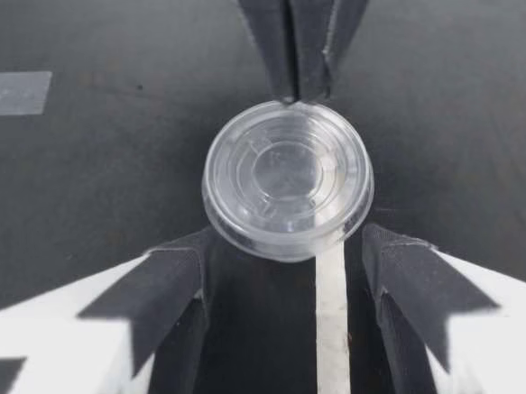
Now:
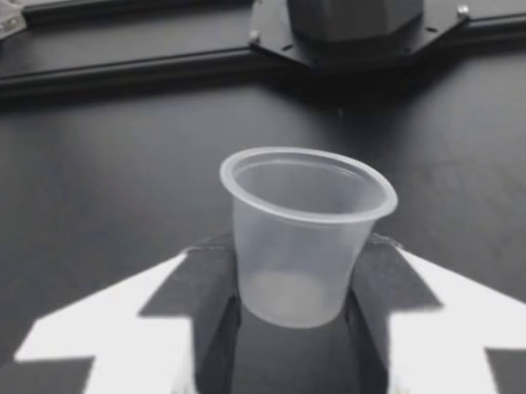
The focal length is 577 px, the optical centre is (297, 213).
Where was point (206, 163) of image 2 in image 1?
out of view
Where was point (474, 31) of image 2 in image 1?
out of view
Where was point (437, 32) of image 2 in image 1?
out of view
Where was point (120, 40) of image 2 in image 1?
out of view
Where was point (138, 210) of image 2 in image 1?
out of view
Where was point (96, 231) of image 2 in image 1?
out of view
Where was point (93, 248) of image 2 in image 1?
out of view
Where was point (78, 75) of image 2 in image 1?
out of view
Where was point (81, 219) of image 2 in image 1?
out of view
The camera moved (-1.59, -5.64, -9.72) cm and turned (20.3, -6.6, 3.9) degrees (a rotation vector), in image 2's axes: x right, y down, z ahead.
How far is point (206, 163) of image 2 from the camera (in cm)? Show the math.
Match in image 1: out of view, so can't triangulate
Estimated depth ≈ 43.1 cm
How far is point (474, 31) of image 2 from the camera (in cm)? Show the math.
Match in image 1: out of view, so can't triangulate
Estimated depth ≈ 48.9 cm
